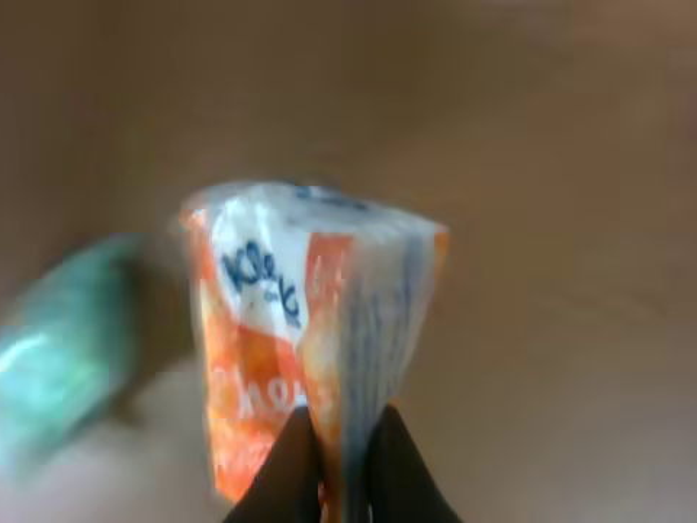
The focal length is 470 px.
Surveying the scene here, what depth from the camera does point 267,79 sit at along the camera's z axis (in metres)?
0.220

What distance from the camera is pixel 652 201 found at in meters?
0.166

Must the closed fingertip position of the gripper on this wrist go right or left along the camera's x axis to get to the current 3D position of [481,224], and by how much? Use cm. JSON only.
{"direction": "right", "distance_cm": 5.5}

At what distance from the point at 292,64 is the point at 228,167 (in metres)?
0.057

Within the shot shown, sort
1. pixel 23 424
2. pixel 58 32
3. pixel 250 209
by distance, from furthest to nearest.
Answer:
pixel 58 32
pixel 23 424
pixel 250 209

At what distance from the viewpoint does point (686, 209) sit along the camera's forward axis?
163 mm

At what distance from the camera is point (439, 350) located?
193 mm

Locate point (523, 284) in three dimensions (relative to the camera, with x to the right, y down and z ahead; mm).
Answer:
(67, 9, 182)

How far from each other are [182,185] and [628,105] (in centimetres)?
19.8

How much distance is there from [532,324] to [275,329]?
0.112 m

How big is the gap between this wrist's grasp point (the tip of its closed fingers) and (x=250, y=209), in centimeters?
5.1

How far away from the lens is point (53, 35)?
0.271 meters

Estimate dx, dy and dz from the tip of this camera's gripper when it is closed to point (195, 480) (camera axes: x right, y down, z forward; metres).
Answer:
(-0.075, 0.077, 0.142)

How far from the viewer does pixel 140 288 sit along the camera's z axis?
0.815 feet

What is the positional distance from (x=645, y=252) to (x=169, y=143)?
218 mm

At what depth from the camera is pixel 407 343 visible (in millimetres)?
90

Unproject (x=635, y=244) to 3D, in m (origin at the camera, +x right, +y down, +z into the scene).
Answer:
(0.102, -0.006, 0.168)

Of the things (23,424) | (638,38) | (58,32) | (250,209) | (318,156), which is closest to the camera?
(250,209)

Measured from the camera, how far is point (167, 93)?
24.1 cm

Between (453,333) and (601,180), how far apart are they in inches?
3.10

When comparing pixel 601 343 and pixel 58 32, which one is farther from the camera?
pixel 58 32

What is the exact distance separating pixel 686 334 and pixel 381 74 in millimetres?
151

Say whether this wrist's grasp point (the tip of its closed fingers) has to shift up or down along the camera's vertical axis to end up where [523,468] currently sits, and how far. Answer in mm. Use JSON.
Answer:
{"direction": "down", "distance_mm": 45}

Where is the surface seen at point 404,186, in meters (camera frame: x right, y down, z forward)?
(0.023, -0.031, 0.198)

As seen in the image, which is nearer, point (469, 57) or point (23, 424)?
point (469, 57)

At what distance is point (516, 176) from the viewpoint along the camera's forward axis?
0.597 feet

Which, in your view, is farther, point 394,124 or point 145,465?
point 145,465
